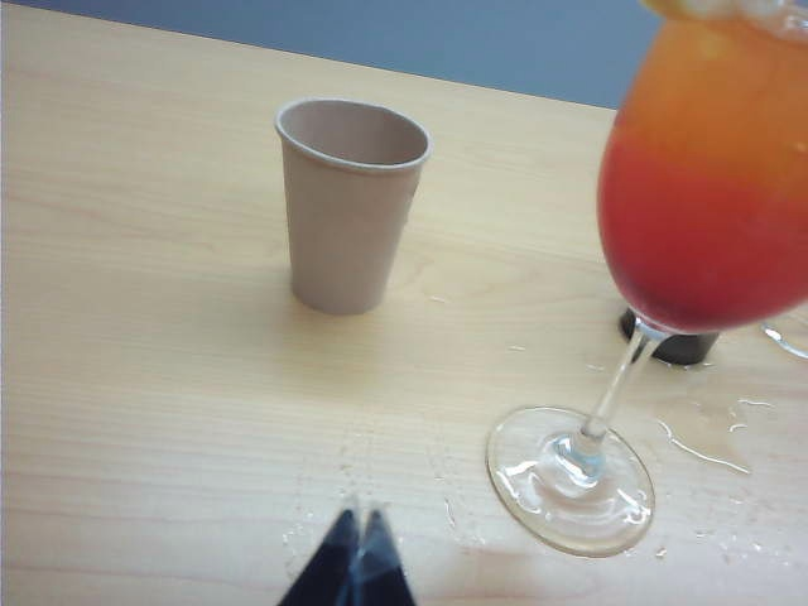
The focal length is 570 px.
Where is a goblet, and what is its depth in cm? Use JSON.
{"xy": [708, 202], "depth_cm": 14.1}
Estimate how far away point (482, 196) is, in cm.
44.9
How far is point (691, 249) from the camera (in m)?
0.149
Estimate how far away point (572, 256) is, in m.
0.400
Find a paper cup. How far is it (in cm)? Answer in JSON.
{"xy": [347, 207], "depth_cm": 25.9}
